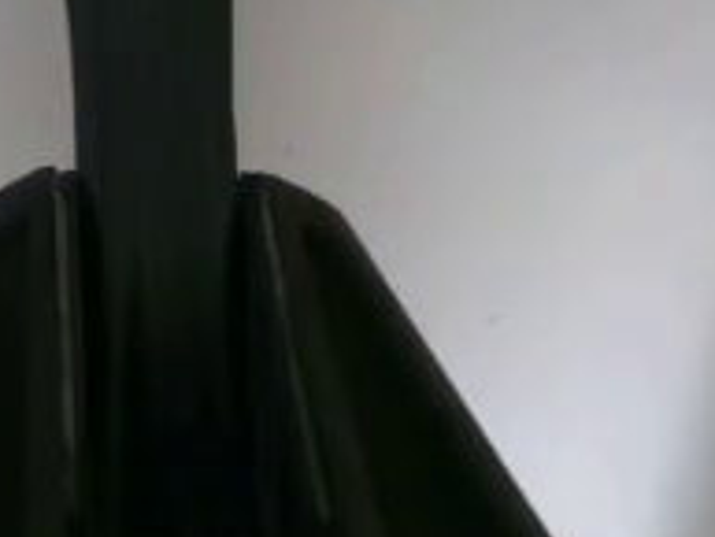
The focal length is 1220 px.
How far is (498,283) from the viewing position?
29.3 cm

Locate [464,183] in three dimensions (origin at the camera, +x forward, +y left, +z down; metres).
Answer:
(0.287, -0.022, -0.019)

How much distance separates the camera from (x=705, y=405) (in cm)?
30.5

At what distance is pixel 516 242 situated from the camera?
29.2cm

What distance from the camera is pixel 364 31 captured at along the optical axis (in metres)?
0.28

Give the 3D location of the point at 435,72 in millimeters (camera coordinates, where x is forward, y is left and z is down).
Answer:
(282, -16, -44)

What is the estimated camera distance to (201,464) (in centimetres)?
11.6

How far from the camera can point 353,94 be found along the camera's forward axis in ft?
0.92

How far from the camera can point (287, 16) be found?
10.81 inches

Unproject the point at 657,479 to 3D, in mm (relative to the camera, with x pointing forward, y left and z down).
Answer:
(308, -67, 49)

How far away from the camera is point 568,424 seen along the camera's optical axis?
30.3cm

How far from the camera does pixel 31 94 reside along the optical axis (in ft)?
0.89
